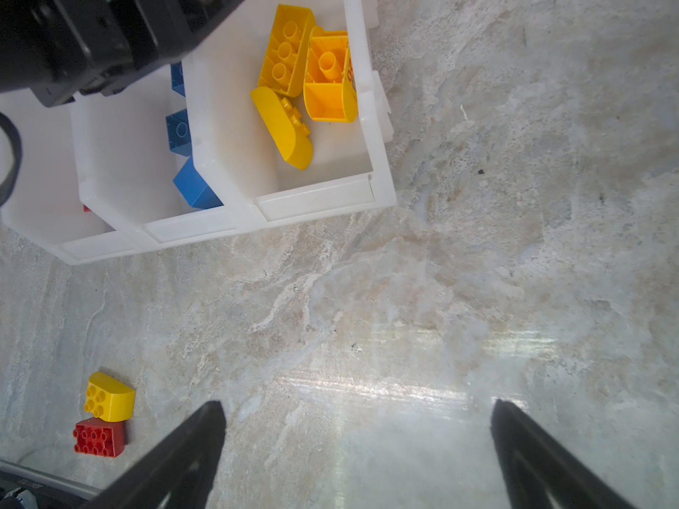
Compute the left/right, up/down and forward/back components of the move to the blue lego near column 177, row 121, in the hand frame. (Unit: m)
0.168 meters to the left, then 0.071 meters up, then 0.236 meters forward
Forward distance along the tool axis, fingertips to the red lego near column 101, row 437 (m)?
0.140 meters
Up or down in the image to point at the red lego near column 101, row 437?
down
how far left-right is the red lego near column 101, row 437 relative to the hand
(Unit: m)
0.286 meters to the left
